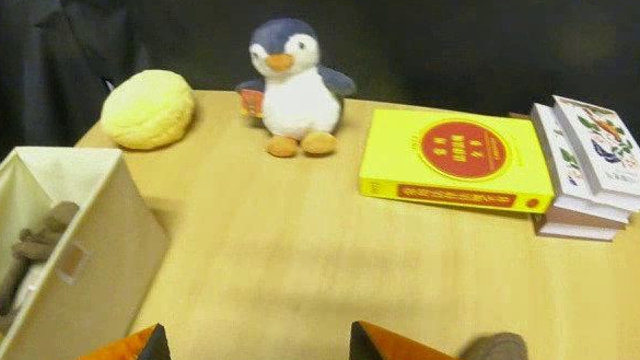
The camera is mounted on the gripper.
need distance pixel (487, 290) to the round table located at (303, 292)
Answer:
~22.0 cm
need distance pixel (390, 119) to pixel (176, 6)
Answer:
~60.0 cm
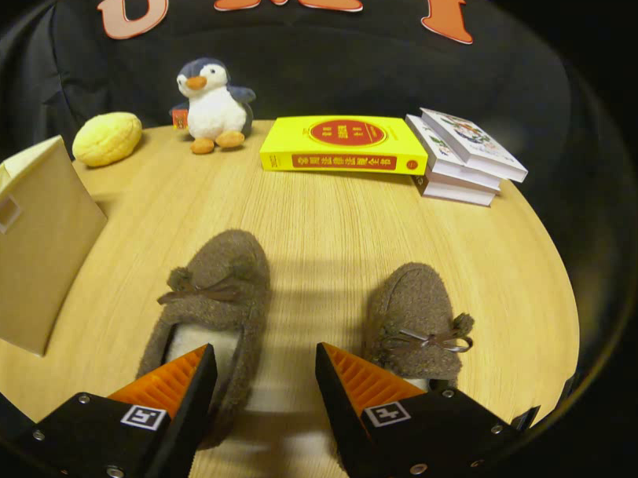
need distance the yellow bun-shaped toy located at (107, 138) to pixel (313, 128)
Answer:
~41.9 cm
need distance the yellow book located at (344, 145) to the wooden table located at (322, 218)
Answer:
~14.3 cm
